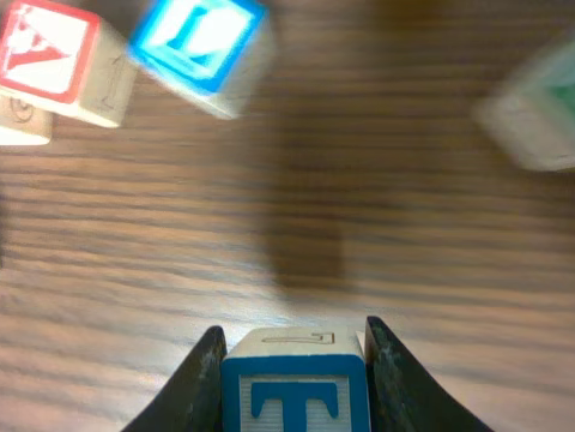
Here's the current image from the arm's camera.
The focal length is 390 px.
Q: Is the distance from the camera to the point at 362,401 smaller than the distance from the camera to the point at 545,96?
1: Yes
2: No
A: 1
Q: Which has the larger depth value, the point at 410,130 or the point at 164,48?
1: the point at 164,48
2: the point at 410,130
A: 2
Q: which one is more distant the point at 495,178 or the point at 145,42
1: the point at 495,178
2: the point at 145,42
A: 1
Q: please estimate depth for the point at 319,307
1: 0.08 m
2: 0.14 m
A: 2
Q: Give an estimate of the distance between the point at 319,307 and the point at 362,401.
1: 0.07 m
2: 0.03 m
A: 1
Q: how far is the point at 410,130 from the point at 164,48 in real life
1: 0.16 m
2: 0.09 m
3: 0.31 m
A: 2
